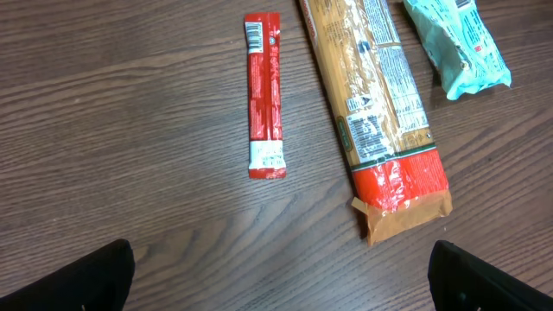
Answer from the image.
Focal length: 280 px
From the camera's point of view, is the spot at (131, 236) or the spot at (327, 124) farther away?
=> the spot at (327, 124)
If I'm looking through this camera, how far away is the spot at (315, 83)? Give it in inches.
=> approximately 10.8 inches
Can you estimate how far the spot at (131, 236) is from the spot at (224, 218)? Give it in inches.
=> approximately 3.0 inches
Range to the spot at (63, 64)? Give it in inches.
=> approximately 9.4 inches
